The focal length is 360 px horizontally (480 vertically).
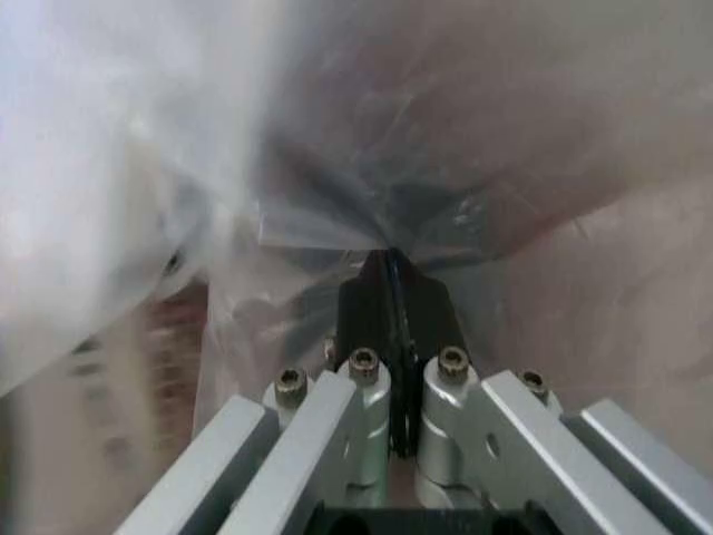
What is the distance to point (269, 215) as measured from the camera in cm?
16.1

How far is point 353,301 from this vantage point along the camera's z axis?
11.9 centimetres

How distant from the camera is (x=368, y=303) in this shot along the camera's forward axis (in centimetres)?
11.8

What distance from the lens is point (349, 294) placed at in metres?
0.12
